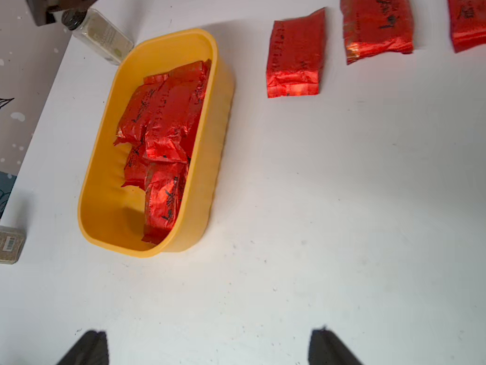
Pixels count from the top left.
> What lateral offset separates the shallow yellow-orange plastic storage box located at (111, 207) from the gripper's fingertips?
Just about 11.6 cm left.
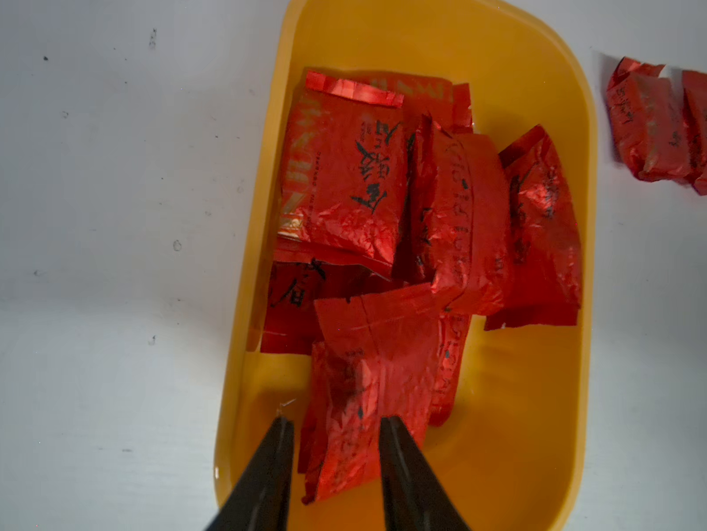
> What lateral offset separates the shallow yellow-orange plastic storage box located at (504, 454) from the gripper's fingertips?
Just about 9.5 cm right.
